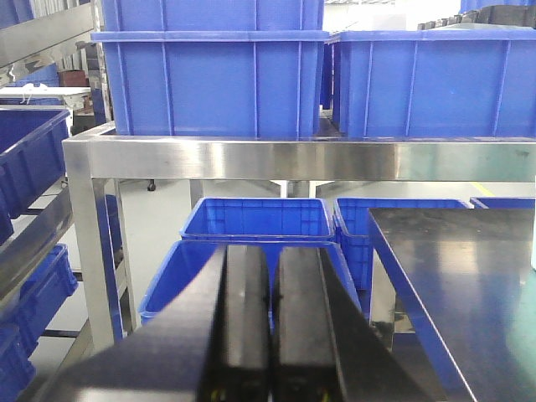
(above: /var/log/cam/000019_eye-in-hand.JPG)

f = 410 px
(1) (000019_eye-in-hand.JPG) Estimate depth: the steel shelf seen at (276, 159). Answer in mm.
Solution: 601 mm.
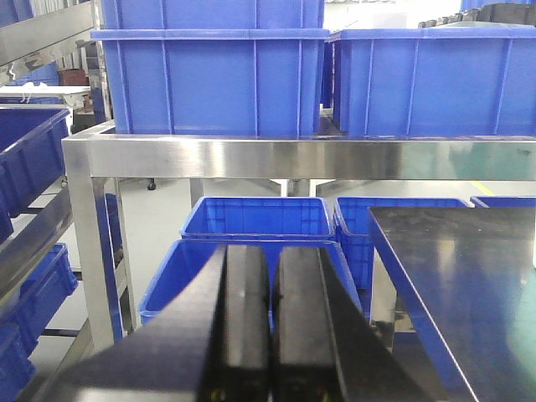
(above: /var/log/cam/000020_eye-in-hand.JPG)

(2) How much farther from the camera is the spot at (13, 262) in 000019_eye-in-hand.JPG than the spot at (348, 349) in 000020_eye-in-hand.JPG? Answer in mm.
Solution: 823 mm.
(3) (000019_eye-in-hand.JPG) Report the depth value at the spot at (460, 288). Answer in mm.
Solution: 419 mm.
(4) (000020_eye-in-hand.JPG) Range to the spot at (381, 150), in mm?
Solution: 591 mm.
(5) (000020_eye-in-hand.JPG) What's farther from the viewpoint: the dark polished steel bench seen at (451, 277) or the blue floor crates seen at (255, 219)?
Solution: The blue floor crates.
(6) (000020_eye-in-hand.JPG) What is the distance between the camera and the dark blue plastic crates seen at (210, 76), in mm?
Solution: 621 mm.
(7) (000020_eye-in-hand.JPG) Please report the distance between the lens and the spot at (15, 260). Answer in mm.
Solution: 908 mm.
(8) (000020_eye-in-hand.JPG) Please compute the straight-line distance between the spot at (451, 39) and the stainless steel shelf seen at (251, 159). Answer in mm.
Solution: 338 mm.
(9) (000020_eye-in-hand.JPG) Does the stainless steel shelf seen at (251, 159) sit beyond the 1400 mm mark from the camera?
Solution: No.
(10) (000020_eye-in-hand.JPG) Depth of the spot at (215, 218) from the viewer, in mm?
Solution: 1378 mm.
